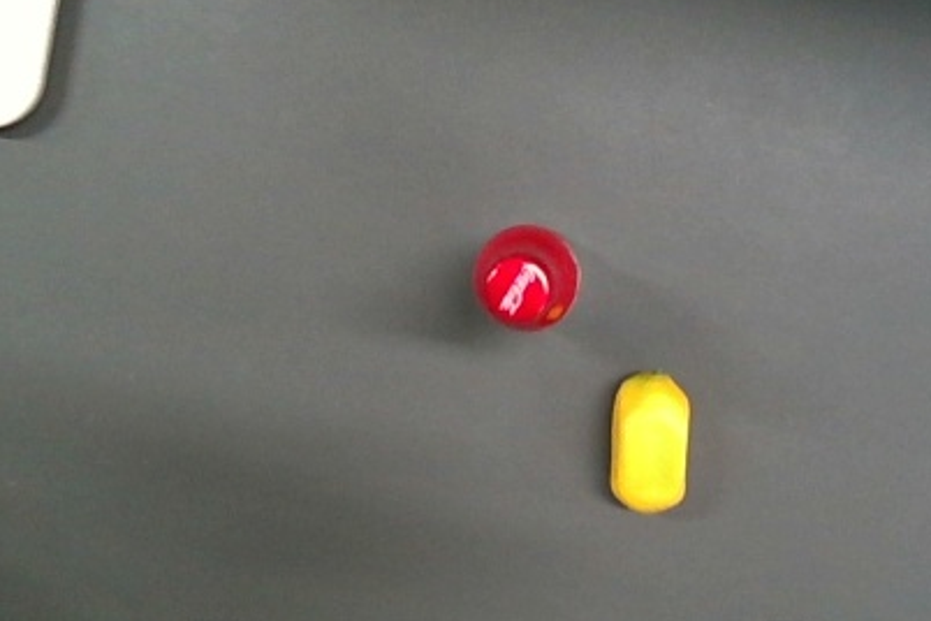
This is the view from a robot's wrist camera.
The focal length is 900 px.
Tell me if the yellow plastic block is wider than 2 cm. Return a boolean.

true

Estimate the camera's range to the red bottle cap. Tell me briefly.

The red bottle cap sits 35.4 cm from the camera.

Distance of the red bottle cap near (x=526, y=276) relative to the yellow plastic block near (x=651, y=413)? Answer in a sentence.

Going straight from the yellow plastic block near (x=651, y=413) to the red bottle cap near (x=526, y=276) covers 17.6 cm.

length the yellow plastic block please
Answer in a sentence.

End to end, the yellow plastic block spans about 8.0 cm.

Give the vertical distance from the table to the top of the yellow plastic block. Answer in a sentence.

Measured up from the table, the highest point of the yellow plastic block is at 4.5 cm.

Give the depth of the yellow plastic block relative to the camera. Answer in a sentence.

The yellow plastic block lies at roughly 50.3 cm from the camera.

